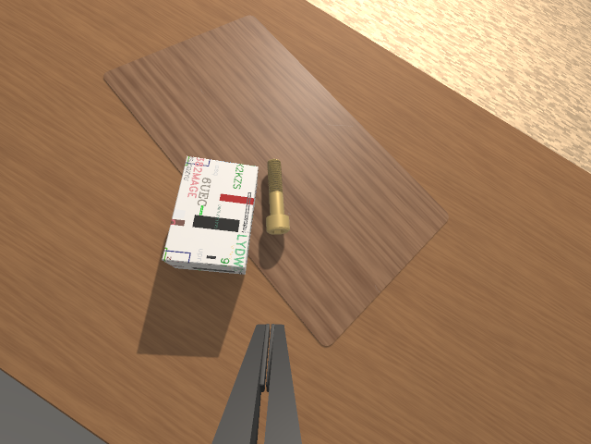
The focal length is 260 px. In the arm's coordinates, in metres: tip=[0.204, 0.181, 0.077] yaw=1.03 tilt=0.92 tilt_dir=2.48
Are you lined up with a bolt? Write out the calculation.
Bolt: pixel (276, 201)
Going straight down, the gripper lands at: (259, 319)
Error right in the image ≈ 0.010 m
Error up in the image ≈ 0.117 m
Image right, in the arm's axes = (cos(yaw), sin(yaw)) = (cos(1.03), sin(1.03)) = (0.515, 0.857)
Image up, in the arm's axes = (-sin(yaw), cos(yaw)) = (-0.857, 0.515)
Move = error right · image right + error up · image up = 0.010 · (0.515, 0.857) + 0.117 · (-0.857, 0.515) = (-0.095, 0.069) m
Target = tip + move = (0.204, 0.181) + (-0.095, 0.069) = (0.109, 0.250) m
Distance to move = √((-0.095)² + 0.069²) = 0.117 m
Lined up (within 0.02 m)? 0.117 ≥ 0.02, so no
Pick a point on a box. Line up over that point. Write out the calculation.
Box: pixel (212, 216)
Going straight down, the gripper lands at: (259, 319)
Error right in the image ≈ -0.048 m
Error up in the image ≈ 0.086 m
Image right, in the arm's axes = (cos(yaw), sin(yaw)) = (cos(1.03), sin(1.03)) = (0.515, 0.857)
Image up, in the arm's axes = (-sin(yaw), cos(yaw)) = (-0.857, 0.515)
Move = error right · image right + error up · image up = -0.048 · (0.515, 0.857) + 0.086 · (-0.857, 0.515) = (-0.098, 0.003) m
Target = tip + move = (0.204, 0.181) + (-0.098, 0.003) = (0.106, 0.184) m
Distance to move = √((-0.098)² + 0.003²) = 0.098 m
Already lined up (within 0.02 m)? 0.098 ≥ 0.02, so no
